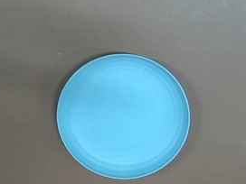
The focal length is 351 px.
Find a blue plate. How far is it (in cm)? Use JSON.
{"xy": [122, 116], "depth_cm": 54.1}
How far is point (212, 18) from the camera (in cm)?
49.1
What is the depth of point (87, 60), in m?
0.521
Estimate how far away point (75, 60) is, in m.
0.523
